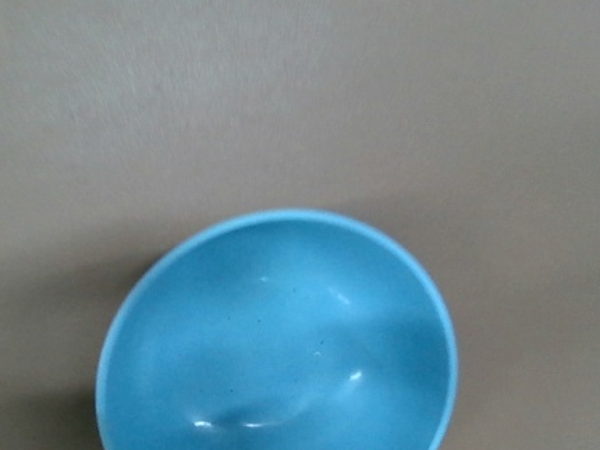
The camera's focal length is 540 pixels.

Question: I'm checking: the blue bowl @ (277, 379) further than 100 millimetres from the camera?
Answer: yep

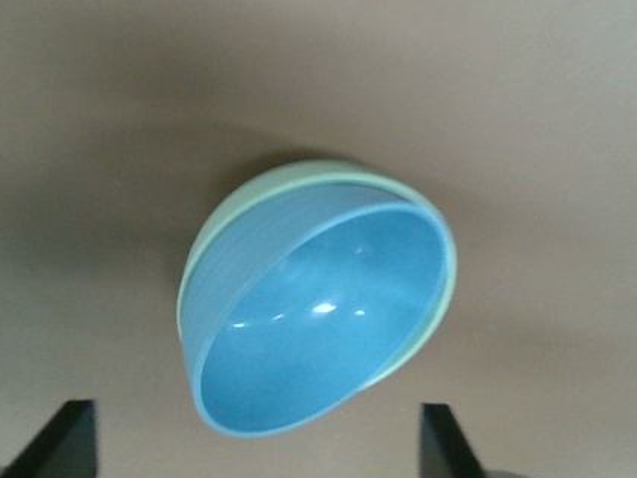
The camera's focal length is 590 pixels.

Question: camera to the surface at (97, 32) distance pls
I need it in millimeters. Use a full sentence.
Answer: The camera's distance to the surface at (97, 32) comes out to 235 millimetres.

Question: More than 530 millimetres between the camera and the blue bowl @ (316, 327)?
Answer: nope

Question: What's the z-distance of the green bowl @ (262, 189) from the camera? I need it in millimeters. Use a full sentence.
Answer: Seen from the camera, the green bowl @ (262, 189) lies at a depth of 268 millimetres.

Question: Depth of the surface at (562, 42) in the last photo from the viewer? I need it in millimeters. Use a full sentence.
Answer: In camera coordinates, the surface at (562, 42) in the last photo has a depth of 297 millimetres.

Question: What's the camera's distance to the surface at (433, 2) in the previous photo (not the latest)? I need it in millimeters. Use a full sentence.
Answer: The range from the camera to the surface at (433, 2) in the previous photo (not the latest) is 243 millimetres.

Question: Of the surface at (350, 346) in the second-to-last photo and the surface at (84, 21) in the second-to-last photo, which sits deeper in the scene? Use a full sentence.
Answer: Of the surface at (350, 346) in the second-to-last photo and the surface at (84, 21) in the second-to-last photo, the one farther from the camera is the surface at (350, 346) in the second-to-last photo.

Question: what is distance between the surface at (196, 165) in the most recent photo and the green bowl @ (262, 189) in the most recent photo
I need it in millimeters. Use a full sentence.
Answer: The actual distance between the surface at (196, 165) in the most recent photo and the green bowl @ (262, 189) in the most recent photo is close to 37 millimetres.

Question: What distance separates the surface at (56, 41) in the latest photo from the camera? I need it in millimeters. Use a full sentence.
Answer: In camera coordinates, the surface at (56, 41) in the latest photo has a depth of 232 millimetres.

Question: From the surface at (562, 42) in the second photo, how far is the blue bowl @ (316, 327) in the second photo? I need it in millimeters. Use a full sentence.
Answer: The actual distance between the surface at (562, 42) in the second photo and the blue bowl @ (316, 327) in the second photo is close to 197 millimetres.

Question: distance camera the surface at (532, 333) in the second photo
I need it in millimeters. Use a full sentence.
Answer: The scene depth at the surface at (532, 333) in the second photo is 409 millimetres.

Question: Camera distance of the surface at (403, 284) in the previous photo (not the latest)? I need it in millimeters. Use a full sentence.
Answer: The depth of the surface at (403, 284) in the previous photo (not the latest) is 212 millimetres.

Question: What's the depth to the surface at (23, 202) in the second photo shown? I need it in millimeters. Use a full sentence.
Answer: The photo places the surface at (23, 202) in the second photo shown at a depth of 263 millimetres.

